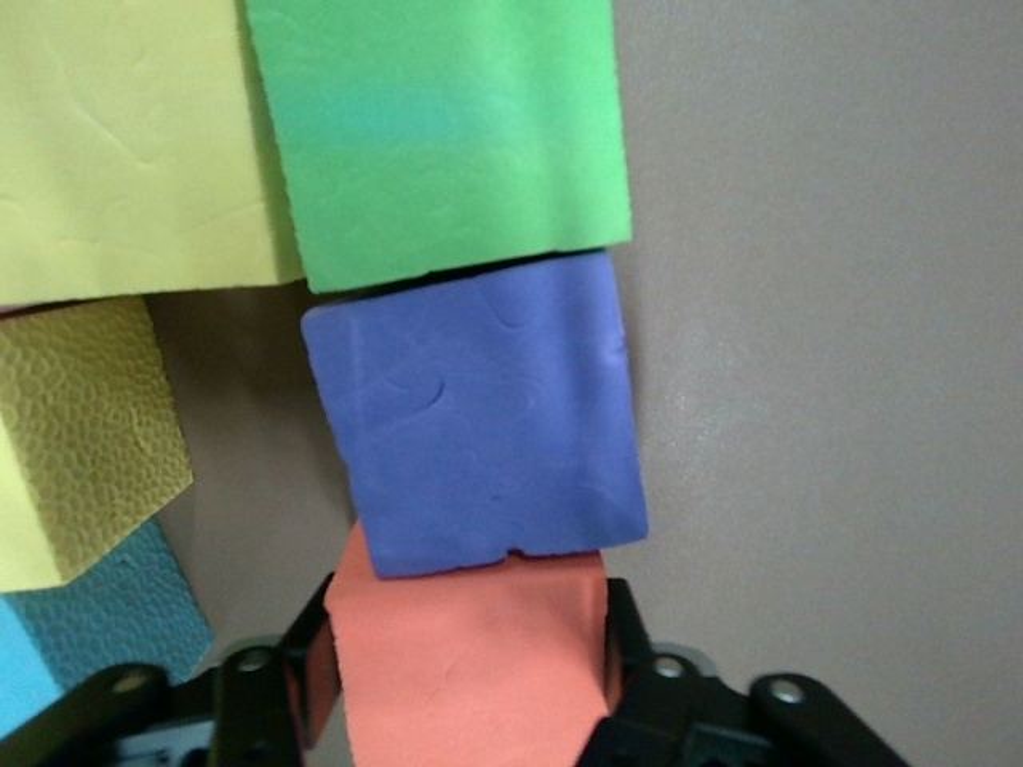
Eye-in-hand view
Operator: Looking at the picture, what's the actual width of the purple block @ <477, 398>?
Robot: The true width of the purple block @ <477, 398> is 2.3 inches.
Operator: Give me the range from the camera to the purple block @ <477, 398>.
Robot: Measured from the camera, the purple block @ <477, 398> is 4.7 inches away.
